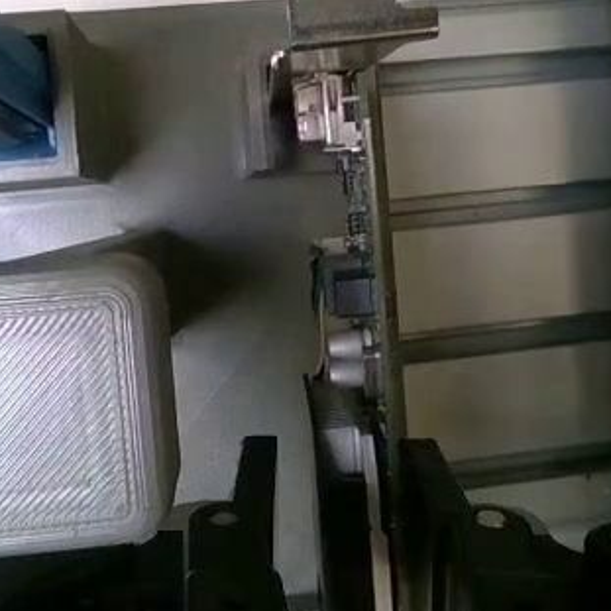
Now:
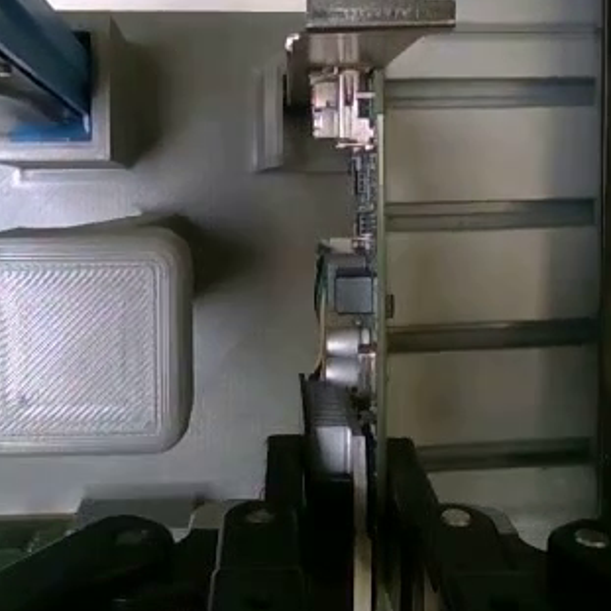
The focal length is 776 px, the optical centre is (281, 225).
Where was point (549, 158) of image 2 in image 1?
[567, 137]
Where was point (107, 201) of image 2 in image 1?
[85, 220]
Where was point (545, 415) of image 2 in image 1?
[586, 417]
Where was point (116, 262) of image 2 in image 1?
[64, 303]
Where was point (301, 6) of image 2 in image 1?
out of view
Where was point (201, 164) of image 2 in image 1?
[187, 172]
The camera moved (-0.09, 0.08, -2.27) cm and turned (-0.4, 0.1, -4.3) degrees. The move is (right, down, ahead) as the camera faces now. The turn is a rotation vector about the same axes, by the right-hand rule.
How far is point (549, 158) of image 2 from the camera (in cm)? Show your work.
Same point in image 1: (567, 137)
Lens distortion: small
Without the rotation = (567, 137) rotated by (0.4, -0.1, 4.3) degrees = (572, 153)
Parallax in x = 572 − 549 = 23 px
Pixels from centre = 572 − 281 = 291 px
Depth = (focal length × move right − pixels from centre × move ahead) ÷ parallax = (776 × (-0.09) − 291 × (-2.27)) ÷ 23 = (-69.84 − (-660.57)) ÷ 23 = 590.73 ÷ 23 = 25.7 cm
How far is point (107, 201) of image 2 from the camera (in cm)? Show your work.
Same point in image 1: (85, 220)
Lens distortion: small
Without the rotation = (85, 220) rotated by (0.4, -0.1, 4.3) degrees = (85, 200)
Parallax in x = 85 − 107 = -22 px
Pixels from centre = 85 − 281 = -196 px
Depth = (focal length × move right − pixels from centre × move ahead) ÷ parallax = (776 × (-0.09) − (-196) × (-2.27)) ÷ (-22) = (-69.84 − 444.92) ÷ (-22) = -514.76 ÷ (-22) = 23.4 cm
